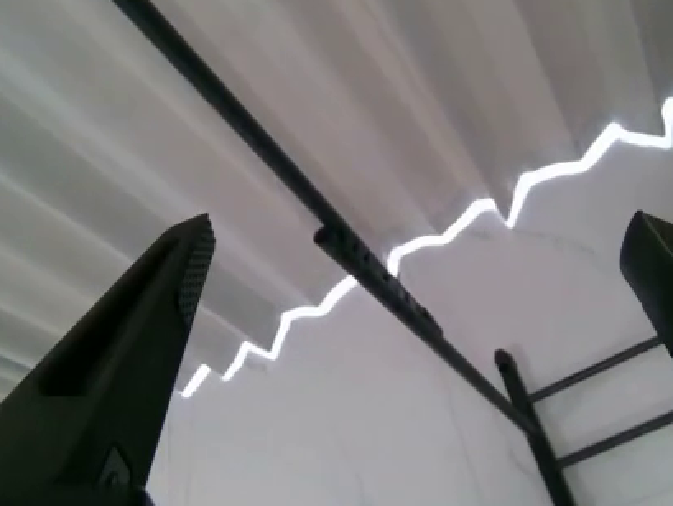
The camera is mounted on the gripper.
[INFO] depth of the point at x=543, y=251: 1.25 metres
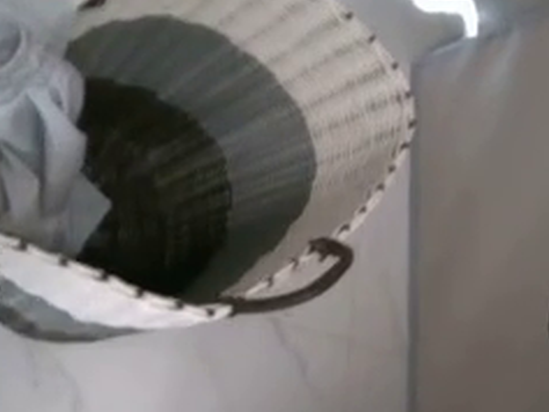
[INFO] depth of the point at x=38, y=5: 0.59 metres
